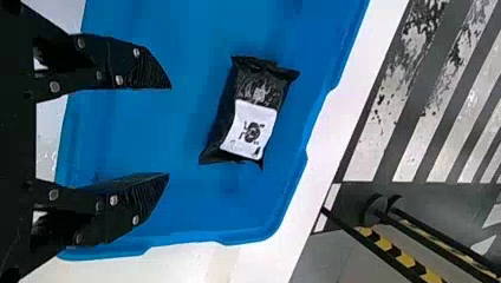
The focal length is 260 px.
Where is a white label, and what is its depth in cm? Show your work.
Position in the image: (246, 140)
Endpoints: (241, 154), (257, 105)
Apparent size = sqrt((257 - 241)**2 + (154 - 105)**2) = 52 px
Actual size ~ 6.0 cm
Depth = focal length * actual size / apparent size = 260 * 6.0 / 52 = 30.0 cm
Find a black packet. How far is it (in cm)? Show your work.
Position in the image: (258, 80)
Endpoints: (234, 161), (267, 61)
Apparent size = sqrt((267 - 234)**2 + (161 - 61)**2) = 105 px
Actual size ~ 12.1 cm
Depth = focal length * actual size / apparent size = 260 * 12.1 / 105 = 30.0 cm
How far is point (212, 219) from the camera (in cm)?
29.6
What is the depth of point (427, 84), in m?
2.019
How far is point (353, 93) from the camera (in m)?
0.430
